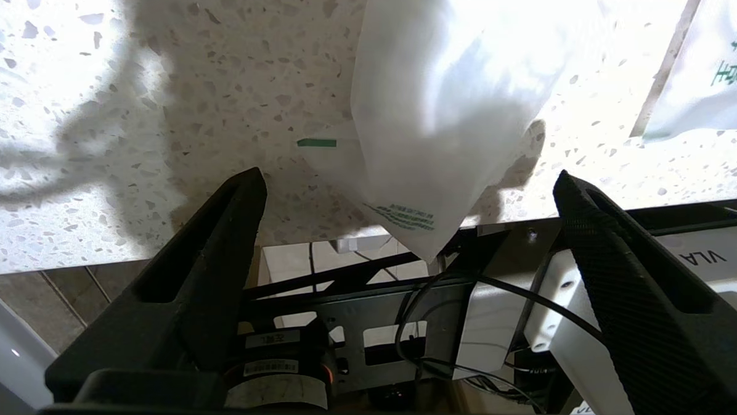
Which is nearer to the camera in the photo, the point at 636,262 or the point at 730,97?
the point at 636,262

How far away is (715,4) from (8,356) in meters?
0.767

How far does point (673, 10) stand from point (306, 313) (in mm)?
270

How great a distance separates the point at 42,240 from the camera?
0.455 ft

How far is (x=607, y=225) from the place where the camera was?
10.3cm

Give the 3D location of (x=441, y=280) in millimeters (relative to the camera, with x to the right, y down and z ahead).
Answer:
(55, 55, 303)

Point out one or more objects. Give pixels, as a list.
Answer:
- clear packet (445, 115)

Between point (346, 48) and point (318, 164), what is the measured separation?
1.45 inches

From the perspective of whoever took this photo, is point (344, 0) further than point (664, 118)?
No

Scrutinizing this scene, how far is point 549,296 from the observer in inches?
13.01

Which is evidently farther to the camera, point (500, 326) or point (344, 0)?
point (500, 326)

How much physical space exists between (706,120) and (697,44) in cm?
3.1

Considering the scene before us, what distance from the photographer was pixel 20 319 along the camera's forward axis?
0.537m

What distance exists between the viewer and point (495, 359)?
0.379 metres

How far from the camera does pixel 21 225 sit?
5.28 inches

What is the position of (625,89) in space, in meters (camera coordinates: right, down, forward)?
(0.087, -0.040, 0.132)

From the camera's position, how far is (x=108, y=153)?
122mm

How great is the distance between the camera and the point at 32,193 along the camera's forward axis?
12.7cm
